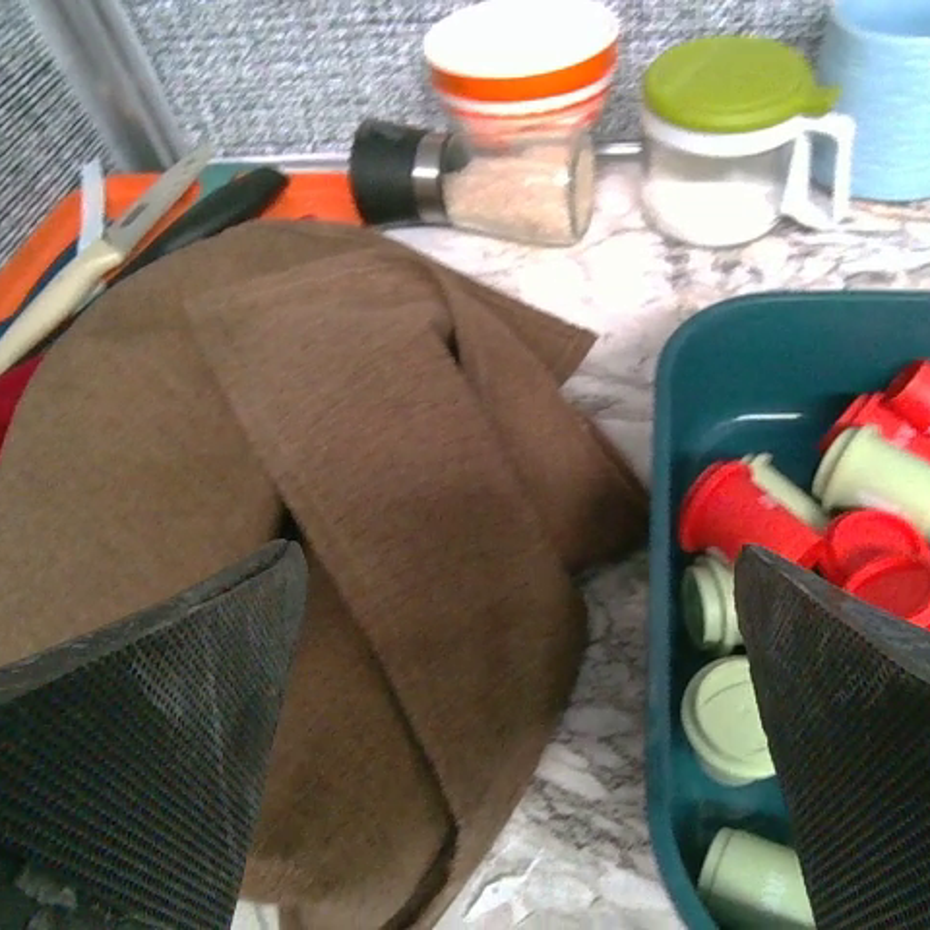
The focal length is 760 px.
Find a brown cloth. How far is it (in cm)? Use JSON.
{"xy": [293, 485], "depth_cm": 21.7}
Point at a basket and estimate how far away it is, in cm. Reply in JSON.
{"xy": [775, 359], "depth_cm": 31.7}
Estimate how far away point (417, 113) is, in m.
0.53
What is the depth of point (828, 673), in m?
0.10
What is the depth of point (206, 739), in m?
0.11
